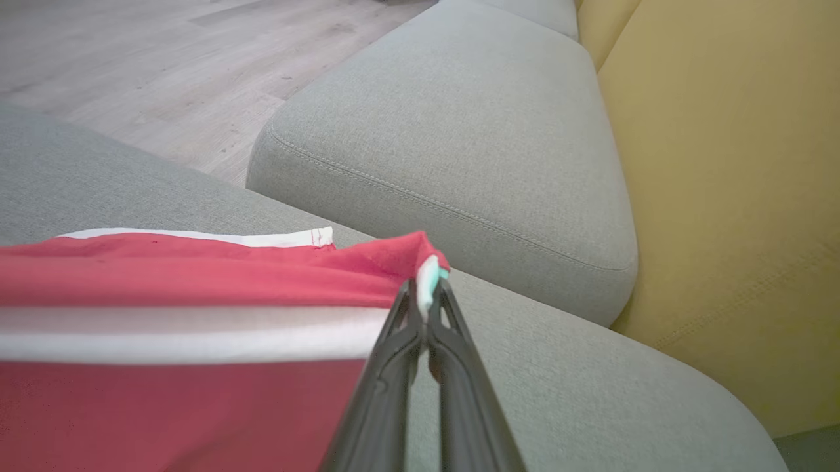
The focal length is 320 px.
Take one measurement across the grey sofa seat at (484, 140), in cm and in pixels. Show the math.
Physical size ≈ 50.4 cm
Endpoints: (321, 78), (627, 195)
Size in the image = √((627 − 321)² + (195 − 78)²) = 328 px
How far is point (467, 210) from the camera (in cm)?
40.1
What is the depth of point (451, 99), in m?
0.50
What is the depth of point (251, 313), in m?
0.16
